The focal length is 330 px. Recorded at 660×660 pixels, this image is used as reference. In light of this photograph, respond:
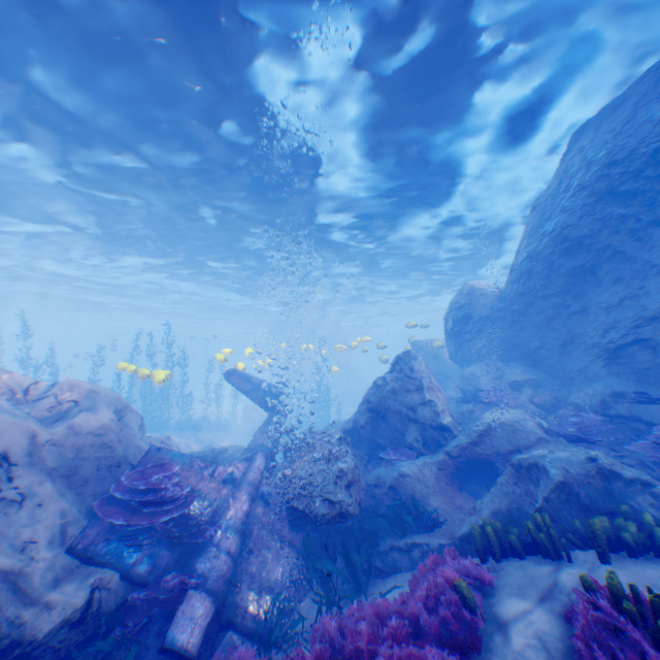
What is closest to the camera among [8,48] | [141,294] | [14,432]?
[14,432]

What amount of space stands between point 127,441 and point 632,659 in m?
9.77

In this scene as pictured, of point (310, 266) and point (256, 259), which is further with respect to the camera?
point (310, 266)

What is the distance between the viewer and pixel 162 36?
833 cm

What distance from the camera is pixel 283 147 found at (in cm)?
1242

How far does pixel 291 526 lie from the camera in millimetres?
8102

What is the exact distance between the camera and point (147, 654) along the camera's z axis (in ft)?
16.9

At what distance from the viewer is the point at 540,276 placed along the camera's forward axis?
1168 centimetres

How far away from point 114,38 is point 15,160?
28.4ft

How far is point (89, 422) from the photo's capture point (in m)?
7.98

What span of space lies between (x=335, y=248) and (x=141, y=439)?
16744mm

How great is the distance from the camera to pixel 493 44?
8477 mm

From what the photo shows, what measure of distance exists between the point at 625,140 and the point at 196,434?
25849 mm

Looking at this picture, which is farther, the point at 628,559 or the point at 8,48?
the point at 8,48

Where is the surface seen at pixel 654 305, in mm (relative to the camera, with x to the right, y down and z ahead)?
(8953, -669, 9109)

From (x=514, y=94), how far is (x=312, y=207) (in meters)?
9.50

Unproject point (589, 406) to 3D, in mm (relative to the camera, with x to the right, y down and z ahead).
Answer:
(7614, 2255, 9688)

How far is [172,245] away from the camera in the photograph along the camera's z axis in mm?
22141

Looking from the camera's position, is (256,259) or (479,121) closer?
(479,121)

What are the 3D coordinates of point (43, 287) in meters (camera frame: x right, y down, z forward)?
(-28.81, -4.31, 33.22)

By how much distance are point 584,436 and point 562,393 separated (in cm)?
215

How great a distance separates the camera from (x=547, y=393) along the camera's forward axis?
11125mm

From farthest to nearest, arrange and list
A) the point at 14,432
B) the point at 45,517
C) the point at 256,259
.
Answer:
the point at 256,259 → the point at 14,432 → the point at 45,517
